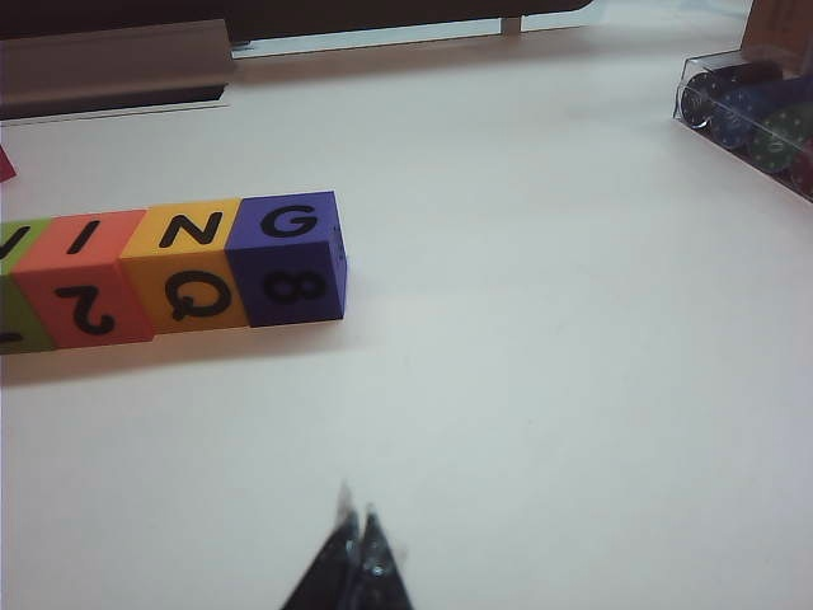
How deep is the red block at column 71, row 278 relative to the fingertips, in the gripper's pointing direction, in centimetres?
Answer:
around 18.9 cm
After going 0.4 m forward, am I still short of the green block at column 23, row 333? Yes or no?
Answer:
no
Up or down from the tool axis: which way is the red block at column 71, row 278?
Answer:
down
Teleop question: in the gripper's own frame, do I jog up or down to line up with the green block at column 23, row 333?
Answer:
down
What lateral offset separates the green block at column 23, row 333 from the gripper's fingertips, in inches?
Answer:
8.0 in left
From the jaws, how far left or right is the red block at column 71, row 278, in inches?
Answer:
6.6 in left
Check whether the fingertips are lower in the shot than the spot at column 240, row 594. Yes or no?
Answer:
no
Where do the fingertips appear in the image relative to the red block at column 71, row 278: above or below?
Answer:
below
